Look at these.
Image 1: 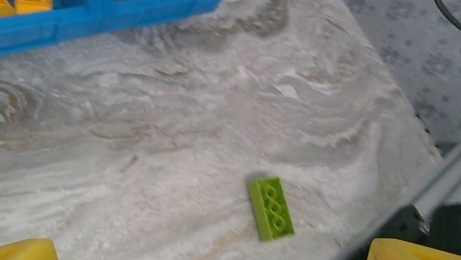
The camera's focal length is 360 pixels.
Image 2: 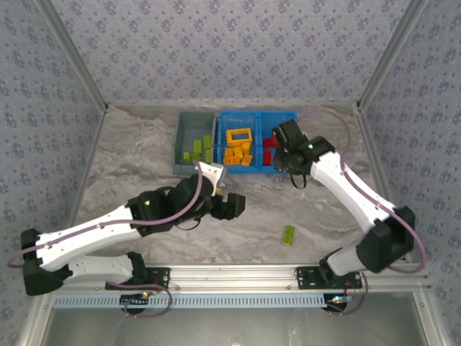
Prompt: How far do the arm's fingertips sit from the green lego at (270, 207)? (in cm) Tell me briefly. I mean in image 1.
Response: 30.4 cm, roughly.

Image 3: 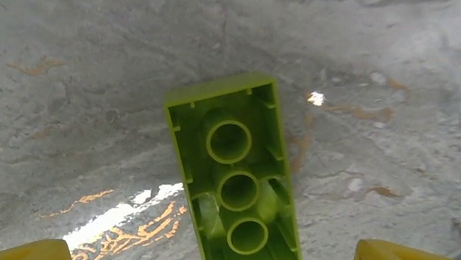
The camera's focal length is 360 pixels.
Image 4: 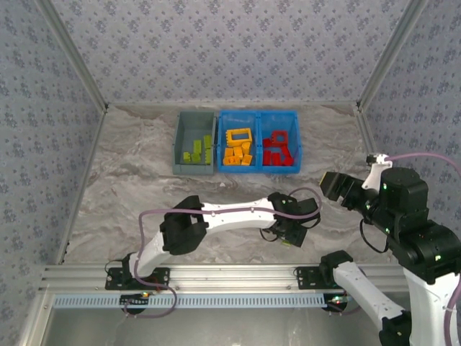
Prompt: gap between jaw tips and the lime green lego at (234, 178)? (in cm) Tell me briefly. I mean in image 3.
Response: 2.9 cm.

